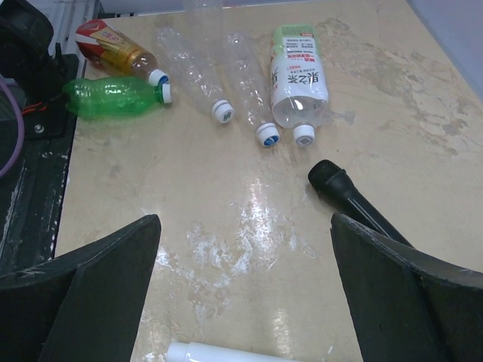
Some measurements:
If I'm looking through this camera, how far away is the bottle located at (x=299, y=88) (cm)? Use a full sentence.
The scene depth at the bottle located at (x=299, y=88) is 42.8 cm.
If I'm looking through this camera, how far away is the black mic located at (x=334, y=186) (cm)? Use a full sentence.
The scene depth at the black mic located at (x=334, y=186) is 38.4 cm.
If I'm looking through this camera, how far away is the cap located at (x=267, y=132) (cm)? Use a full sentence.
The scene depth at the cap located at (x=267, y=132) is 44.0 cm.
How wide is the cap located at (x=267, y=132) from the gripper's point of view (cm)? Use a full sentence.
The physical width of the cap located at (x=267, y=132) comes out to 2.9 cm.
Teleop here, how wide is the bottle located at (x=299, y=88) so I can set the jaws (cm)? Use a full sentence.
Measured across, the bottle located at (x=299, y=88) comes to 7.8 cm.
